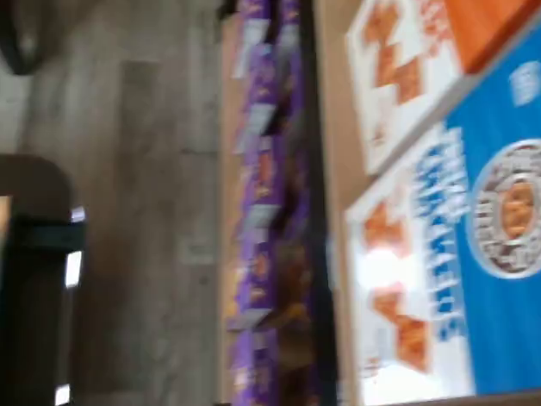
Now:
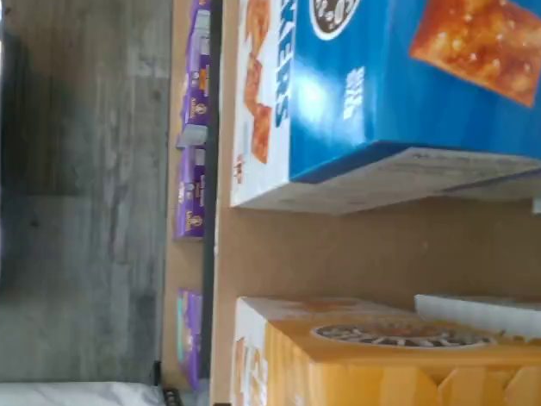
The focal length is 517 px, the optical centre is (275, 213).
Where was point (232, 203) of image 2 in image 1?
[363, 404]
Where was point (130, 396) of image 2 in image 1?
out of view
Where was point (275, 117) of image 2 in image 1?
[437, 332]
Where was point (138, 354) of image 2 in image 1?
out of view
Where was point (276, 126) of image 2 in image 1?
[442, 340]
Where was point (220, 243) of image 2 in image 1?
out of view
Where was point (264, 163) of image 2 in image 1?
[425, 372]
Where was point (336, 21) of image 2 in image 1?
[518, 265]
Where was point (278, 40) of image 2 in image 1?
[427, 265]
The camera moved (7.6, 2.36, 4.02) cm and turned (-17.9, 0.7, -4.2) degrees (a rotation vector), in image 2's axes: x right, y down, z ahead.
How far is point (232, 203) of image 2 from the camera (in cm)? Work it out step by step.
Match in image 1: (363, 404)
Lens distortion: small
With the camera's turn undone = (363, 404) rotated by (17.9, -0.7, 4.2) degrees = (344, 240)
Parallax in x = 344 - 232 = 112 px
Pixels from centre = 344 - 275 = 69 px
Depth = (focal length * move right - pixels from centre * move ahead) / parallax = (517 * 7.6 - 69 * 4.02) / 112 = (3929.2 - 277.38) / 112 = 3651.82 / 112 = 32.6 cm
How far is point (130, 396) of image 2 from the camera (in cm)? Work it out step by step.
Match in image 1: out of view, so can't triangulate
Estimated depth: about 92.9 cm
